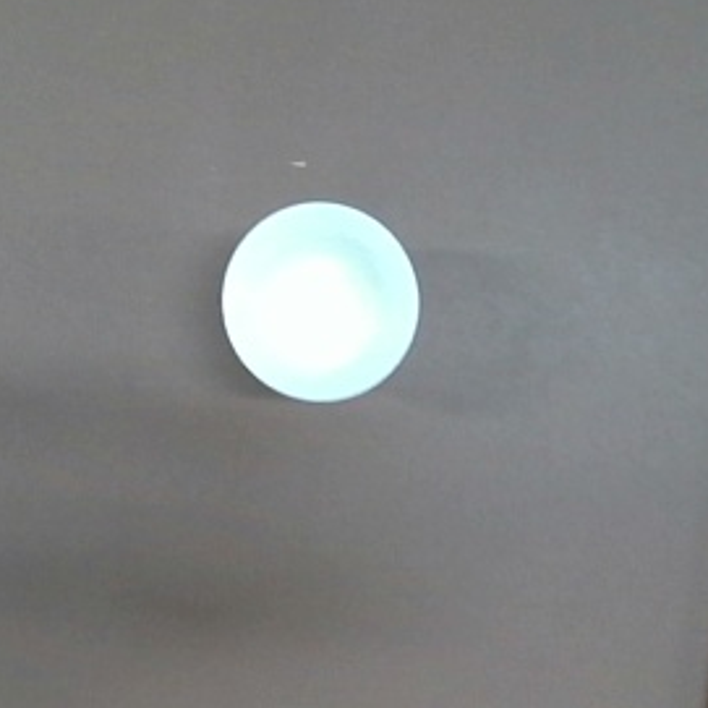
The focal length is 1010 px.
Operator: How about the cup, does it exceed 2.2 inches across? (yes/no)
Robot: Yes.
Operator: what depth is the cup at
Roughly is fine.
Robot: 18 inches, roughly.
